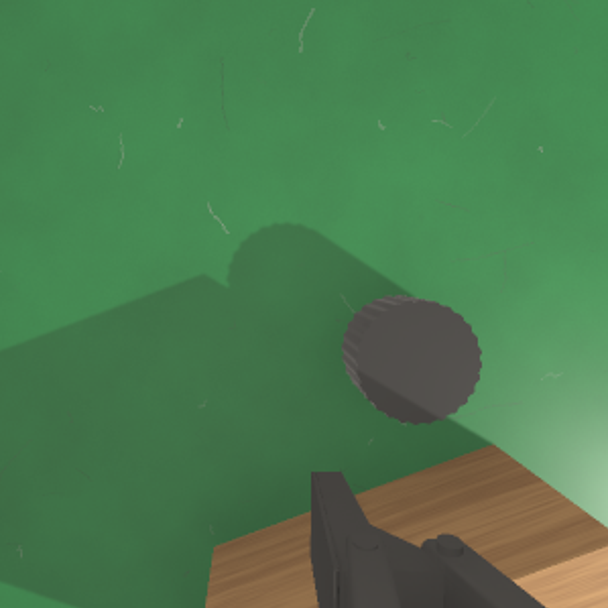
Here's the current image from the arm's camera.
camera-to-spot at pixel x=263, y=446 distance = 18.8 cm
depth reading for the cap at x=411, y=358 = 16.4 cm
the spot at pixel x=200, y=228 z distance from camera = 17.9 cm
